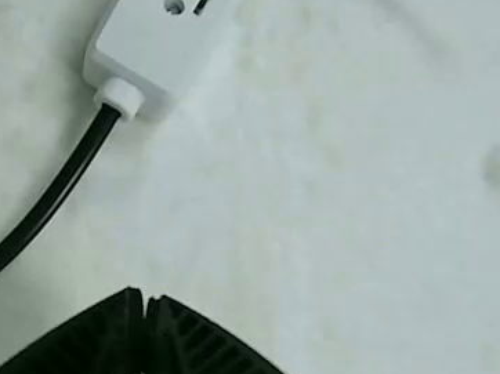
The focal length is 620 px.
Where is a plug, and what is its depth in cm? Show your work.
Location: (155, 40)
Opposite edges: (116, 0), (207, 57)
Span in pixels = √((207 − 116)² + (57 − 0)²) = 107 px
True span ≈ 2.7 cm
Depth = focal length × true span ÷ span in pixels = 620 × 2.7 ÷ 107 = 15.6 cm
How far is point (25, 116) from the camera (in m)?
0.167
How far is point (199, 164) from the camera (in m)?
0.176
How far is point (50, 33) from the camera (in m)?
0.175
